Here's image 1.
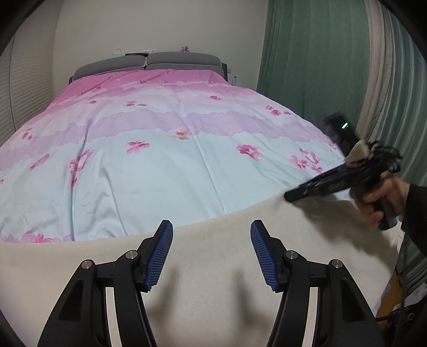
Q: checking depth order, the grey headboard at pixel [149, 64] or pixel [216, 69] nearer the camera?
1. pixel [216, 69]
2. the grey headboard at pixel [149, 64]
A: 2
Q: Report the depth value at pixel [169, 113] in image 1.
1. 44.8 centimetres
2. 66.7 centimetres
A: 1
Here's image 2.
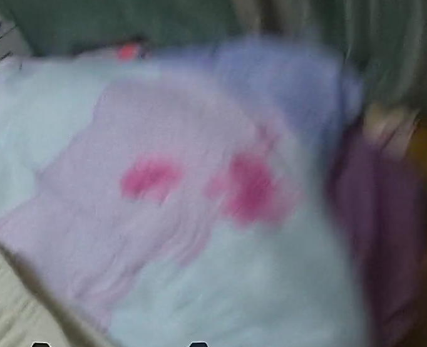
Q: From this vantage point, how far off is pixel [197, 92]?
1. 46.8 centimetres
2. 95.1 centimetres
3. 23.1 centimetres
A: 3
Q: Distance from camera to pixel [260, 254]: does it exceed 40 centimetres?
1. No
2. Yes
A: 1
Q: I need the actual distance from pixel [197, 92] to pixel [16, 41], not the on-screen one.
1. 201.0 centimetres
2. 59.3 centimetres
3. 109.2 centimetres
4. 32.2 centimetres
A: 1
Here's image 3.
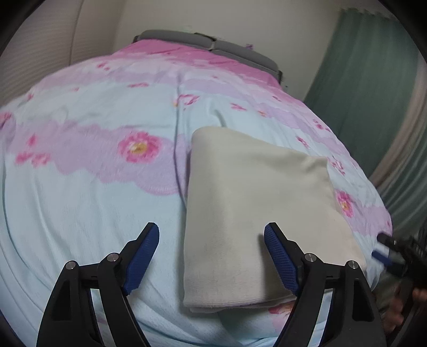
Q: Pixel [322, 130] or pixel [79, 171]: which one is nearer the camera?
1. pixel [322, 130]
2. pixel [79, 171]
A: 2
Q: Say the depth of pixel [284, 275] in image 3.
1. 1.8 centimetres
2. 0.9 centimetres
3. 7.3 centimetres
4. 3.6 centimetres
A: 3
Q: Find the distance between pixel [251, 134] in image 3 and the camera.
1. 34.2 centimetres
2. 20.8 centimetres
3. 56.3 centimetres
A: 1
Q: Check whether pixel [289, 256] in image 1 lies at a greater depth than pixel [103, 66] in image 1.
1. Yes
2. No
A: 2
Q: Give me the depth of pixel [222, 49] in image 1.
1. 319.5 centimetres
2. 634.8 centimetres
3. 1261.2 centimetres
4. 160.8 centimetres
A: 4
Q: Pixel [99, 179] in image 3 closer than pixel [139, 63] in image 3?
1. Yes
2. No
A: 1
